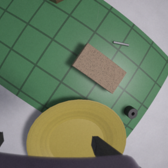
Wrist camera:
Q1. How far is pixel x=151, y=94 to the plate seen at x=75, y=129?
A1. about 7in

Q2. The plate seen at x=75, y=129 — depth?
A2. about 11in

Q3. Report the depth value at the box seen at x=99, y=68.
A3. about 9in

Q4. How far is the gear seen at x=130, y=112 from pixel x=132, y=151?
A4. about 5in

